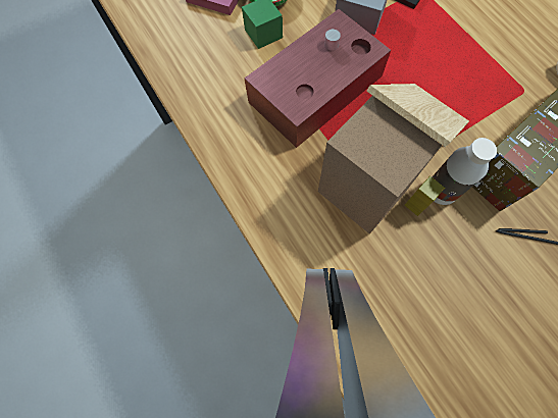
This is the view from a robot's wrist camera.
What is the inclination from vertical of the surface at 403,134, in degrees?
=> 90°
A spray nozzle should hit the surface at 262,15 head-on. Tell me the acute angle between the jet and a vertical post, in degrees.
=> 0°
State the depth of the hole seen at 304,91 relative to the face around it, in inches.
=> 0.2 inches
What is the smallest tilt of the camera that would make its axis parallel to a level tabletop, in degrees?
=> 71°
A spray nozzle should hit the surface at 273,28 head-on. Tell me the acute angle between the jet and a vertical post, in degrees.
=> 90°
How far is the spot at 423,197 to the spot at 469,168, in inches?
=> 2.7 inches
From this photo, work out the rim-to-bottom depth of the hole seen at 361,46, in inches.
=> 0.5 inches
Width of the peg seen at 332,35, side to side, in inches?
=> 0.9 inches
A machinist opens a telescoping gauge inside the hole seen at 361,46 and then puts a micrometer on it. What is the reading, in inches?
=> 1.2 inches
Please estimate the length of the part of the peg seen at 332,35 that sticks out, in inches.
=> 0.8 inches
